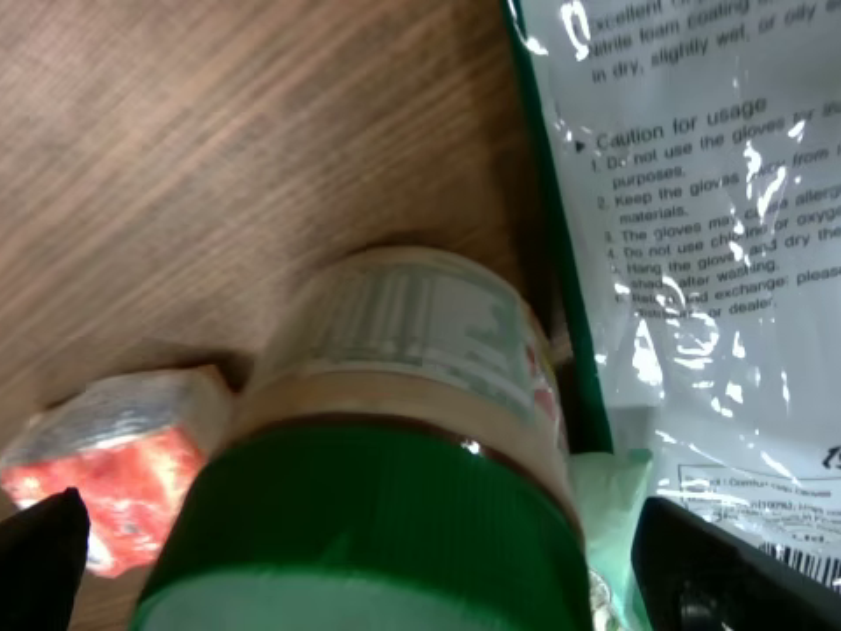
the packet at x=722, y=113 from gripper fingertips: 89 millimeters.
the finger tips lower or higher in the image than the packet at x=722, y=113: Lower.
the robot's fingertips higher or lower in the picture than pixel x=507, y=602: Higher.
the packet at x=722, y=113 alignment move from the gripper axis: 58 millimeters to the right, 63 millimeters up.
